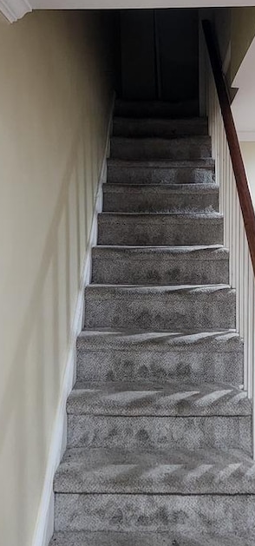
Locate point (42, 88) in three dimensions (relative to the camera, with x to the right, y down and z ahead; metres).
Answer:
(-0.32, -0.70, 2.05)

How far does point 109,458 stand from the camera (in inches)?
94.3

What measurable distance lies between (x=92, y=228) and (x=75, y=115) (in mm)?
702

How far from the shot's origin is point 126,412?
2.47 meters

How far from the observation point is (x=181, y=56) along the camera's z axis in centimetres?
502

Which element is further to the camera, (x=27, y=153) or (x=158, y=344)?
(x=158, y=344)

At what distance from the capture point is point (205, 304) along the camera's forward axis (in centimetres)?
285

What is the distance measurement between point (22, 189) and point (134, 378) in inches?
48.0

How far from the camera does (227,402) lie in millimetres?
2440

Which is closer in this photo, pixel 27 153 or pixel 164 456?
pixel 27 153

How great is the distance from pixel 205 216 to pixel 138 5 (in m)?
1.66

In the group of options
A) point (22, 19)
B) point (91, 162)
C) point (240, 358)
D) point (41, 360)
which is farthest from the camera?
point (91, 162)

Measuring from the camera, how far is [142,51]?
4.99m

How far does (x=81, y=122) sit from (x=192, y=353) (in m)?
1.29

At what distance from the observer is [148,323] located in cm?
290

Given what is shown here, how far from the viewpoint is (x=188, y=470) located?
226 centimetres

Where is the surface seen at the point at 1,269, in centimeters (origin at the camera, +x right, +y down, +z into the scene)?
(-36, -2, 164)

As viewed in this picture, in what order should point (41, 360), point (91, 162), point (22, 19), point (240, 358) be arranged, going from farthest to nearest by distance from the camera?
point (91, 162)
point (240, 358)
point (41, 360)
point (22, 19)

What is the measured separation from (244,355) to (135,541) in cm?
88

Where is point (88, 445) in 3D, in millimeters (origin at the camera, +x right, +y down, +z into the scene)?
(-160, 716, 2490)

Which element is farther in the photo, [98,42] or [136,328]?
[98,42]

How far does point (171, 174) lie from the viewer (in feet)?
11.6

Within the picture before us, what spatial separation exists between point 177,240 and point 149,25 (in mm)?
2741
